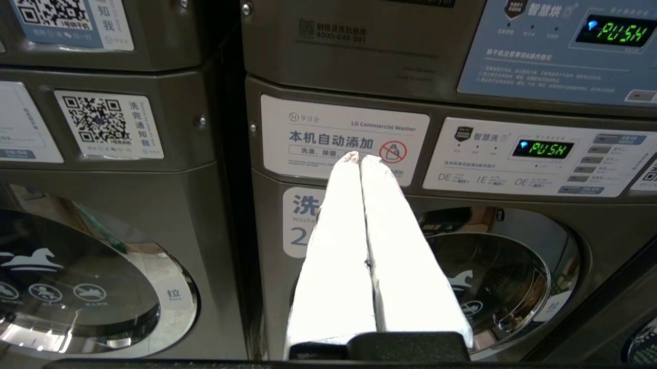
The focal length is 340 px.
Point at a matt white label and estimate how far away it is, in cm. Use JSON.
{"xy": [313, 132], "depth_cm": 39.7}
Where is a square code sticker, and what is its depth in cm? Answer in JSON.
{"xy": [85, 23], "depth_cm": 32.2}
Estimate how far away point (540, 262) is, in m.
0.590
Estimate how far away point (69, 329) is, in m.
0.681
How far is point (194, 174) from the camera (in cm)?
46.3
